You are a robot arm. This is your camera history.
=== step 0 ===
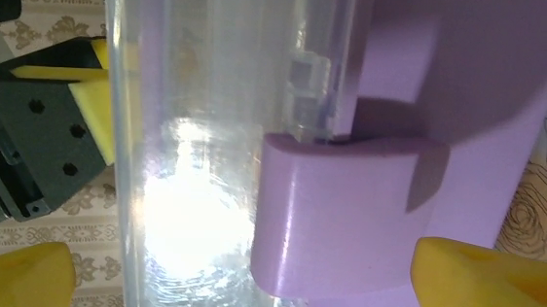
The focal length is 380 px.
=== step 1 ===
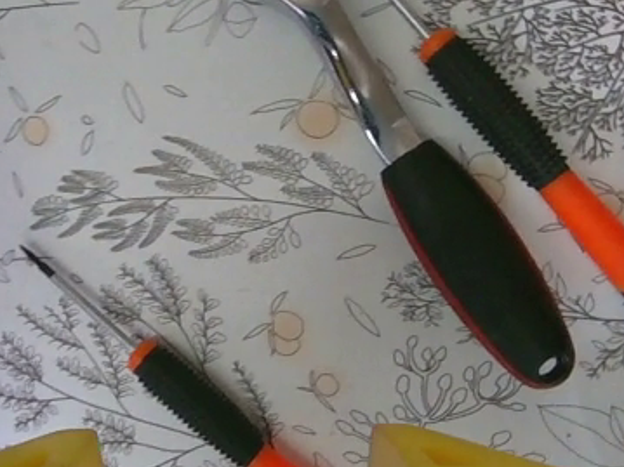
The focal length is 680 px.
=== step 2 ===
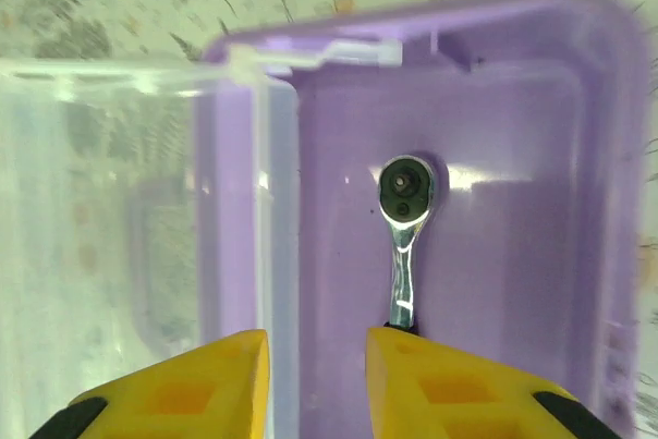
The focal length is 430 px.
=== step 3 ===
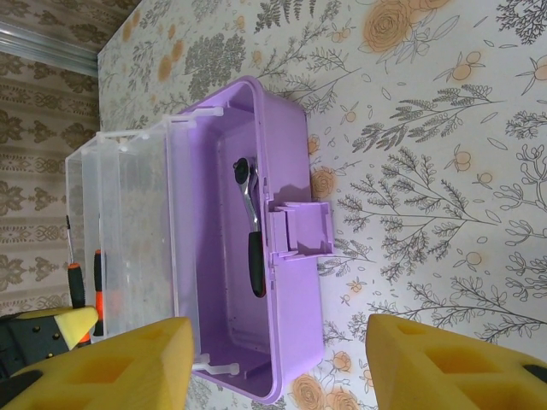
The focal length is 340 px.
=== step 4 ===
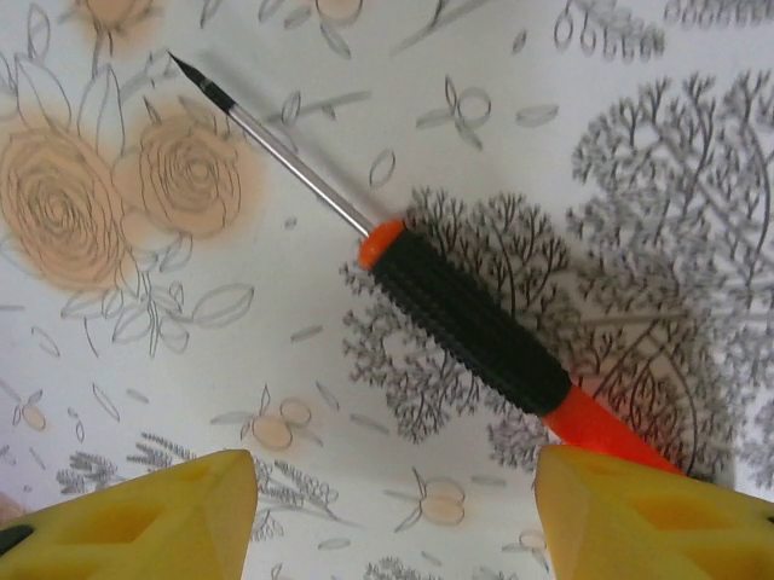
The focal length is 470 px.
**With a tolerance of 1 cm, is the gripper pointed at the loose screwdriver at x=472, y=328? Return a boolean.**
False

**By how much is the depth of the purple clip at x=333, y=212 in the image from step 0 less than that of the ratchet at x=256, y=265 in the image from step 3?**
24.7 cm.

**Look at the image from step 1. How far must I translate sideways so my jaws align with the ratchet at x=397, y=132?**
Right by 4.3 cm.

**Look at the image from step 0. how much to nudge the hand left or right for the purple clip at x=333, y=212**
Right by 2.3 cm.

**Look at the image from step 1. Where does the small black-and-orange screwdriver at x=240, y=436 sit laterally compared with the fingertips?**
Right by 0.3 cm.

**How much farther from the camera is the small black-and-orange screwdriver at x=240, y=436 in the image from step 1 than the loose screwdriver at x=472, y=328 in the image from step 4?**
10.7 cm.

